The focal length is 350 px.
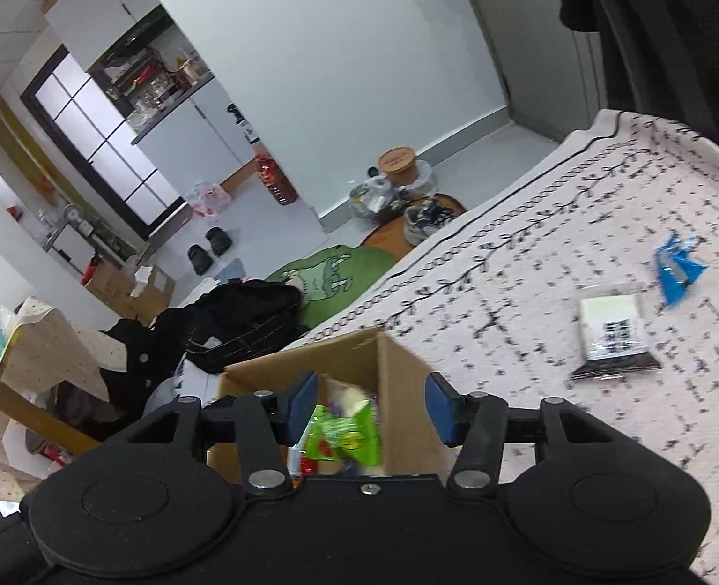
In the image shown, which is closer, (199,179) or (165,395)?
(165,395)

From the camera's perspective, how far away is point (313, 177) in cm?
123.9

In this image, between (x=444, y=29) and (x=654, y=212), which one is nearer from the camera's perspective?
(x=654, y=212)

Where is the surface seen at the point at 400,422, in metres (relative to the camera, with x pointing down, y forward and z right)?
(0.074, 0.190, 0.023)

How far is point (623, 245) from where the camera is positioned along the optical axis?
24.2cm

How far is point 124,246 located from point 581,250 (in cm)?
319.8

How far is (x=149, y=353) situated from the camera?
117.2cm

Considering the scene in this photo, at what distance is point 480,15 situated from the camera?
3.030 ft

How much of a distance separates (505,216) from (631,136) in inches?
8.56

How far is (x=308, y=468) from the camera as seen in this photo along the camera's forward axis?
10.63 inches

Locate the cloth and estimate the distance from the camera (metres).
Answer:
(525, 284), 0.284 metres

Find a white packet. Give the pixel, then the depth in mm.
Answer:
(611, 333), 196 mm

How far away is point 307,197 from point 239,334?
601mm

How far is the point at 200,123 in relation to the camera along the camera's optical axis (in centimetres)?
191.6

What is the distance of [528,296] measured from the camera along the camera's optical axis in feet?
0.907

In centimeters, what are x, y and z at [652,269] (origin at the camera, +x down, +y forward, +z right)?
(-2.0, 21.5, 24.3)

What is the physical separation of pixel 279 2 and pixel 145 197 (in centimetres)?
233.9

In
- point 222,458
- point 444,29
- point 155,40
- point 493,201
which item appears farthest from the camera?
point 155,40

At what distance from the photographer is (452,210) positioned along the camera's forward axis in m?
0.960

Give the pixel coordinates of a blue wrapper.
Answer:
(676, 268)
